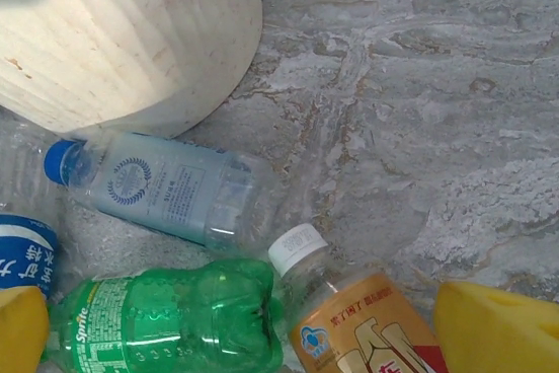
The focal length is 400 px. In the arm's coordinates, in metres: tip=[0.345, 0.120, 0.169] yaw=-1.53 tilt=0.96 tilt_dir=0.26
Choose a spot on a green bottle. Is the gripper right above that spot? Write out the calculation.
Green bottle: pixel (161, 326)
Going straight down, the gripper lands at: (305, 329)
Offset right in the image ≈ -0.069 m
Offset up in the image ≈ 0.004 m
Image right, in the arm's axes = (cos(yaw), sin(yaw)) = (cos(-1.53), sin(-1.53)) = (0.041, -0.999)
Image up, in the arm's axes = (-sin(yaw), cos(yaw)) = (0.999, 0.041)
Move = offset right × image right + offset up × image up = -0.069 × (0.041, -0.999) + 0.004 × (0.999, 0.041) = (0.001, 0.069) m
Goal = tip + move = (0.345, 0.120) + (0.001, 0.069) = (0.346, 0.189) m
Length of the move = √(0.001² + 0.069²) = 0.069 m
Lined up (within 0.02 m)? 0.069 ≥ 0.02, so no
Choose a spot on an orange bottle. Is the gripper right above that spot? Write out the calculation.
Orange bottle: pixel (362, 342)
Going straight down, the gripper lands at: (305, 329)
Offset right in the image ≈ 0.024 m
Offset up in the image ≈ -0.006 m
Image right, in the arm's axes = (cos(yaw), sin(yaw)) = (cos(-1.53), sin(-1.53)) = (0.041, -0.999)
Image up, in the arm's axes = (-sin(yaw), cos(yaw)) = (0.999, 0.041)
Move = offset right × image right + offset up × image up = 0.024 × (0.041, -0.999) + (-0.006) × (0.999, 0.041) = (-0.005, -0.024) m
Goal = tip + move = (0.345, 0.120) + (-0.005, -0.024) = (0.340, 0.096) m
Length of the move = √((-0.005)² + (-0.024)²) = 0.025 m
Lined up (within 0.02 m)? 0.025 ≥ 0.02, so no
